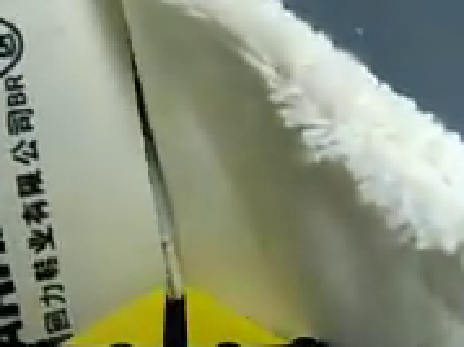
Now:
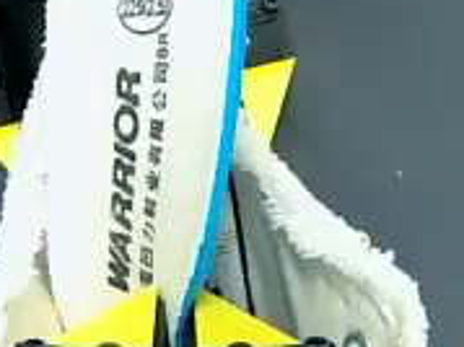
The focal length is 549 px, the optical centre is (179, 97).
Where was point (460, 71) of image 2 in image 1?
out of view
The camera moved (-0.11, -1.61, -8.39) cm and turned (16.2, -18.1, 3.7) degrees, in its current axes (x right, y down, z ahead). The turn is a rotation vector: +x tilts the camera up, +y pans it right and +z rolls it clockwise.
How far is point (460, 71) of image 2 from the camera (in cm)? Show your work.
Same point in image 1: out of view, so can't triangulate
Estimated depth ≈ 20.6 cm
